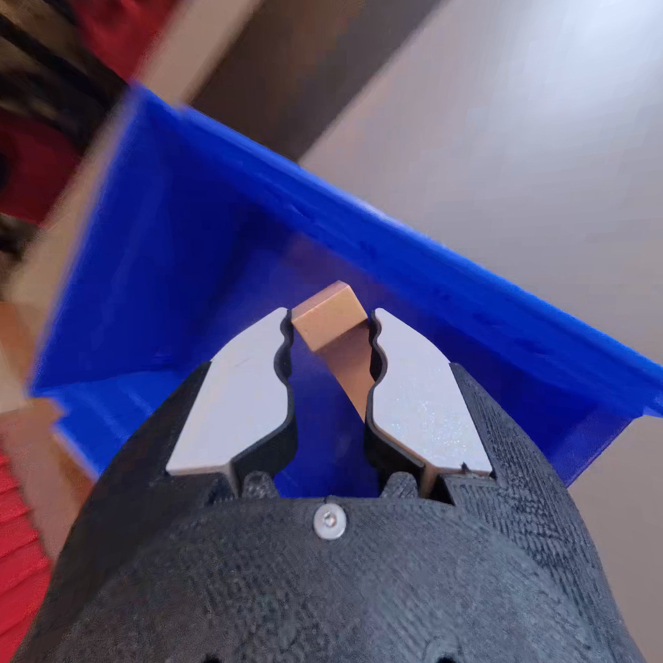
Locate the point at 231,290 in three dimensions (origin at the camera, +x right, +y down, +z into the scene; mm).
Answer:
(-92, -37, 255)

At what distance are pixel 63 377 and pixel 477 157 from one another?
1.096ft

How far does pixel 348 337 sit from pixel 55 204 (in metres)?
1.884

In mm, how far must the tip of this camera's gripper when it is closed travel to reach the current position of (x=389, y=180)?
131

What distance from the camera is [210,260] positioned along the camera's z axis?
0.243 meters

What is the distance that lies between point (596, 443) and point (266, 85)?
33.7 centimetres

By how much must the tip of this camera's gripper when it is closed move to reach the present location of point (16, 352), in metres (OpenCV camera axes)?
(-0.384, 0.035, 0.195)

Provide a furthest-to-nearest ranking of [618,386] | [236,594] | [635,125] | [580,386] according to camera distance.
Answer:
[635,125]
[580,386]
[618,386]
[236,594]

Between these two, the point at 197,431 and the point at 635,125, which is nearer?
the point at 197,431

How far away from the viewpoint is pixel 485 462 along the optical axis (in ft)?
0.209

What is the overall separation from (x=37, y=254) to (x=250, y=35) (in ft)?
1.157

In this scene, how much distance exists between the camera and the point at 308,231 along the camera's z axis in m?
0.213

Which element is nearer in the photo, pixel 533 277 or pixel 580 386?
pixel 580 386

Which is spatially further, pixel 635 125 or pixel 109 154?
pixel 109 154

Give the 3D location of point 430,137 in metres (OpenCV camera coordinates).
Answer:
(0.071, -0.139, 0.199)

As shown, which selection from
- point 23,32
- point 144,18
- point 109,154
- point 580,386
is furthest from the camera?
point 23,32

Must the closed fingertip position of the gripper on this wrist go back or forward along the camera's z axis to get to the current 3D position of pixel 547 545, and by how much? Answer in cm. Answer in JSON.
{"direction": "back", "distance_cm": 9.4}

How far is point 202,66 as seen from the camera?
25.7cm

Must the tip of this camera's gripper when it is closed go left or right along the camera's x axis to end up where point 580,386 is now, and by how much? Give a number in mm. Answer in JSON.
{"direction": "right", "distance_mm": 123}

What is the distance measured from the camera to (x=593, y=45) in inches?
6.62

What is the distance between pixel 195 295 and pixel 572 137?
297mm

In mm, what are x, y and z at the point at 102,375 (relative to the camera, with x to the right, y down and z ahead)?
(-187, 36, 228)

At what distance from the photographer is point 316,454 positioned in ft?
0.759

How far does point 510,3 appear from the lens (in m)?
0.181

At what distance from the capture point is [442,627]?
3.9cm

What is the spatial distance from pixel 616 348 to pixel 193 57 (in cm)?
38.1

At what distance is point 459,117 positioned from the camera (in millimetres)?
193
